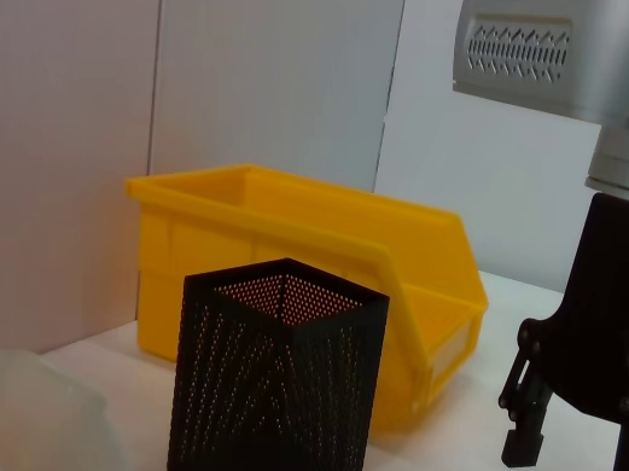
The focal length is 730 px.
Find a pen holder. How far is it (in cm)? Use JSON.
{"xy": [283, 336], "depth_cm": 30.7}
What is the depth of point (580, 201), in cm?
82.1
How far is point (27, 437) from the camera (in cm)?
33.1
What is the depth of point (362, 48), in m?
0.779
